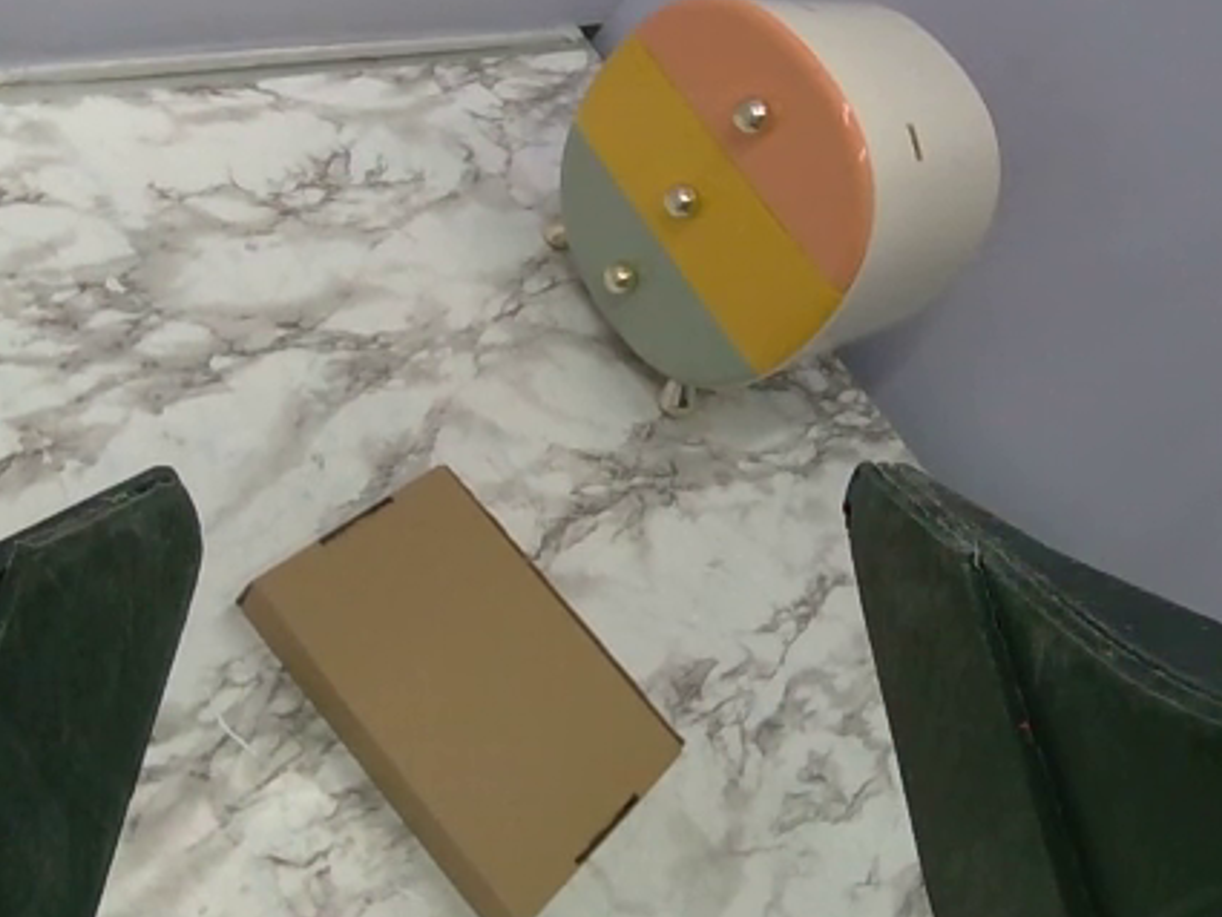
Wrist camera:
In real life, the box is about 0.197 meters long.
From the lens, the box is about 0.550 meters away.
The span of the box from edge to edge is 0.133 meters.
